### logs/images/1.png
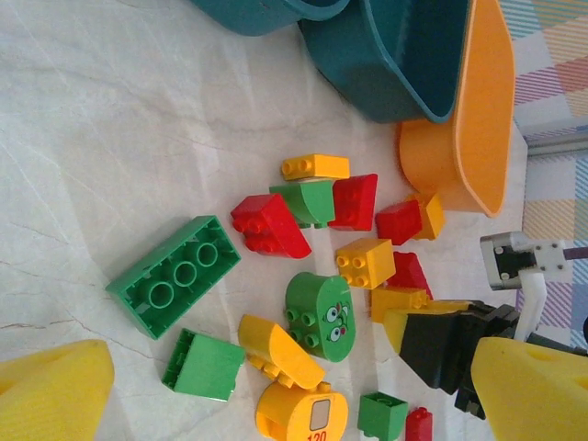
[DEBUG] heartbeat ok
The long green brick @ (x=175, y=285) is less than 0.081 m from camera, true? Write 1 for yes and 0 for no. 0
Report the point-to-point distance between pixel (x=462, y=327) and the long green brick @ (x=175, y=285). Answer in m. 0.208 m
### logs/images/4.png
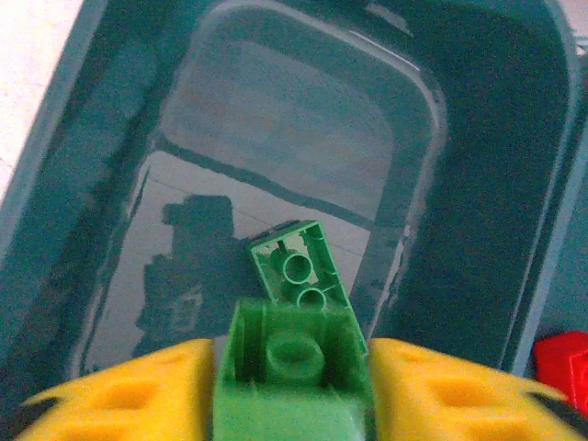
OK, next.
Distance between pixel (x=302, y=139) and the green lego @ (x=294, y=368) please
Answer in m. About 0.115 m apart.
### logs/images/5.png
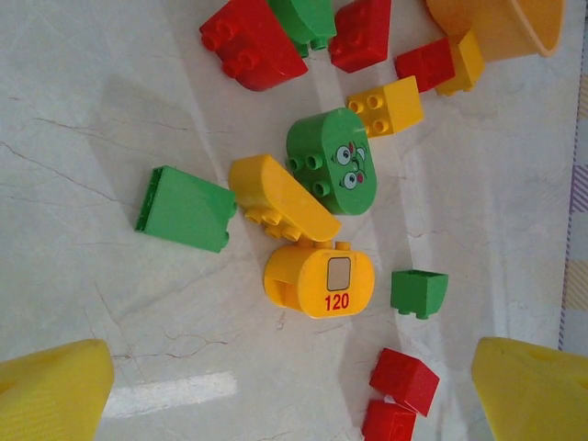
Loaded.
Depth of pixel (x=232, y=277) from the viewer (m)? The depth is 0.199 m.
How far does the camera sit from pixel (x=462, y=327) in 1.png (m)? It's 0.265 m away.
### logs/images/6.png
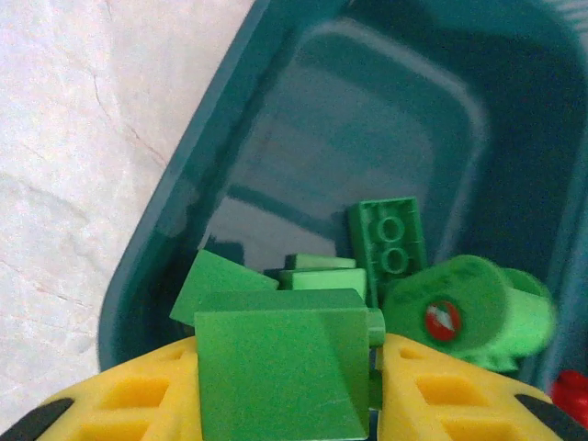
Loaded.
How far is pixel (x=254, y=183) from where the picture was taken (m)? Depth: 0.194 m.
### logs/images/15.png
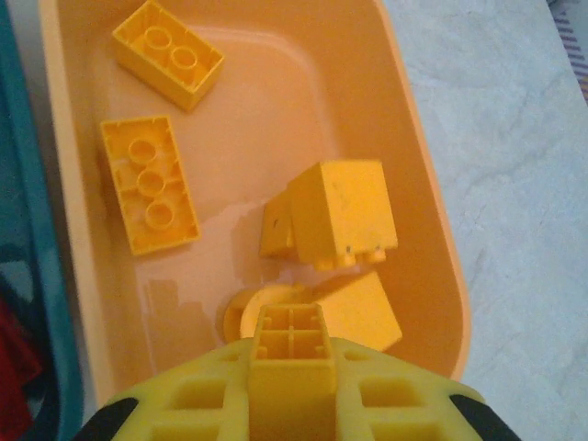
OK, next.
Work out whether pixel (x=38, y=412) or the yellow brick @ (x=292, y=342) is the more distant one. I think pixel (x=38, y=412).
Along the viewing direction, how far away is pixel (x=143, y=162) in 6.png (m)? Roughly 0.186 m.
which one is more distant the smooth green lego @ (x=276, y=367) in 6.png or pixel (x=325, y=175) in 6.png It's pixel (x=325, y=175) in 6.png.
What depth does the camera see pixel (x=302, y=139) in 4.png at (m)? Roughly 0.175 m.
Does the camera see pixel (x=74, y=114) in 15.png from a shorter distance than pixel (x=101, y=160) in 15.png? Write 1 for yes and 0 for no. 1
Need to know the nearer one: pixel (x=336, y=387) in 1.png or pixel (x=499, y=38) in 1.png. Pixel (x=336, y=387) in 1.png is nearer.
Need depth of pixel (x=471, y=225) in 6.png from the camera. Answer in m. 0.208 m.
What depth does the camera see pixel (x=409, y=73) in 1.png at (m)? The depth is 0.367 m.
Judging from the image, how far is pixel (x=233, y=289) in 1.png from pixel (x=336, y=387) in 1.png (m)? Roughly 0.142 m in a straight line.
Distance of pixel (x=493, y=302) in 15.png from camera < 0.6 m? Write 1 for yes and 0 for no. 1
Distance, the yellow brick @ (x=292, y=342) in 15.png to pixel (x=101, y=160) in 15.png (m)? My estimate is 0.143 m.
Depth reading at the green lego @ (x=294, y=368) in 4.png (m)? Somewhere near 0.090 m.
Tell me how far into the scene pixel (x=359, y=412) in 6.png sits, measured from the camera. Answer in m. 0.074 m.
